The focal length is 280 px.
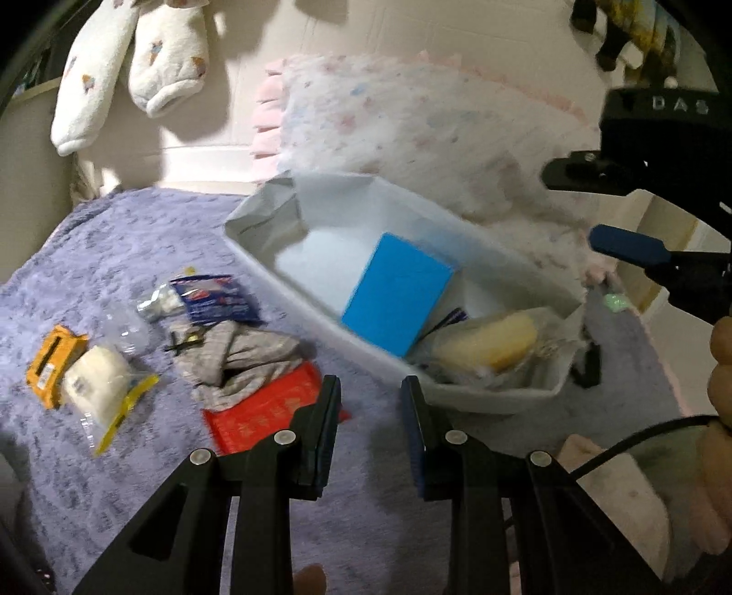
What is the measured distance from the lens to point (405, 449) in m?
0.202

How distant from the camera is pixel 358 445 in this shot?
19.9 cm

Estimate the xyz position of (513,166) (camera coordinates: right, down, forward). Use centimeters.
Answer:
(20.6, -21.1, 33.2)

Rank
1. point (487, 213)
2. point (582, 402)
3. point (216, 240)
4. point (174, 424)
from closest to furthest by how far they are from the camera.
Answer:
point (174, 424) < point (582, 402) < point (216, 240) < point (487, 213)

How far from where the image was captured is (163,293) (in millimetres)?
231

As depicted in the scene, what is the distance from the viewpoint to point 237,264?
0.314m

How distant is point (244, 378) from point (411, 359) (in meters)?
0.131

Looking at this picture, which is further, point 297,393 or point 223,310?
point 223,310

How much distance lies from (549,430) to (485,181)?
1.096 feet

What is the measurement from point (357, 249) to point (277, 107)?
10.19 inches

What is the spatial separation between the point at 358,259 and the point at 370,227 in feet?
0.138

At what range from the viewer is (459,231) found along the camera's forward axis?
10.37 inches

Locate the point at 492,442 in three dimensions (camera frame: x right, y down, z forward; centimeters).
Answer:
(10.9, 11.7, 21.7)

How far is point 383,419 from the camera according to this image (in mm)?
218

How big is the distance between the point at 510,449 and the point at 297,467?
22.5 centimetres

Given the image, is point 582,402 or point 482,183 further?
point 482,183

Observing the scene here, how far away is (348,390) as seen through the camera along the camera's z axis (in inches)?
9.14

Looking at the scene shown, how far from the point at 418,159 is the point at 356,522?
1.274 feet

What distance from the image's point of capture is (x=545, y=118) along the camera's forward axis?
0.297m

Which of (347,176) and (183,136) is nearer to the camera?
(347,176)

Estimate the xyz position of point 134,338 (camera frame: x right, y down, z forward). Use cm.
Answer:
(-23.4, 2.7, 20.3)

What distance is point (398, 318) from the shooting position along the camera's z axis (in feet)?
0.678

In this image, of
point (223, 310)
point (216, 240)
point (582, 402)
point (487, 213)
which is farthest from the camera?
point (487, 213)
